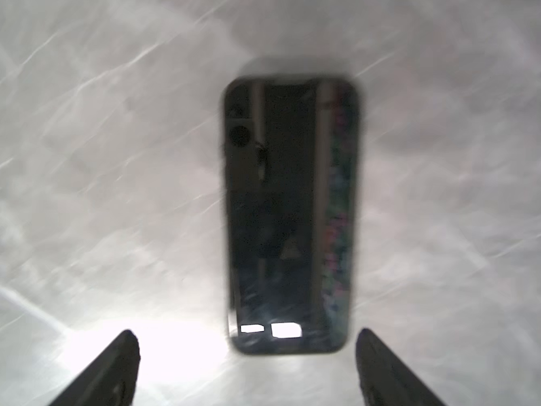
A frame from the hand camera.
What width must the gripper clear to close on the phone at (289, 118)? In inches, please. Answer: 2.9 in
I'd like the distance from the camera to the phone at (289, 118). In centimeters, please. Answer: 14.7 cm
